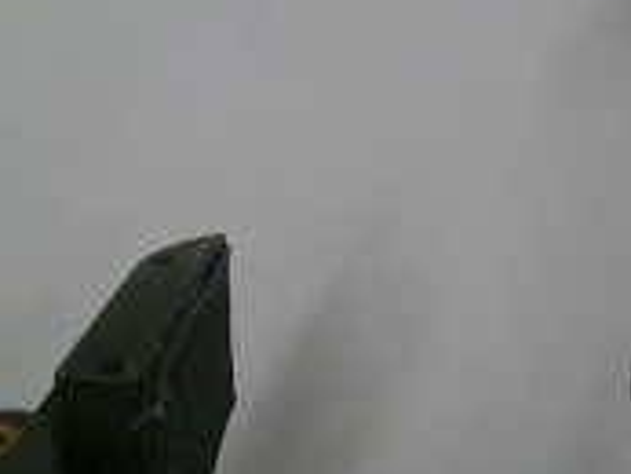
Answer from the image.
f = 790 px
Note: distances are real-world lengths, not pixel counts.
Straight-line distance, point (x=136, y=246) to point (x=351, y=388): 2 inches.
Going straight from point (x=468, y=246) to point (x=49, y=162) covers 3 inches.
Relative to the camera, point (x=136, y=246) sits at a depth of 6 inches.
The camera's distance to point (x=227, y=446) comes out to 6 inches.
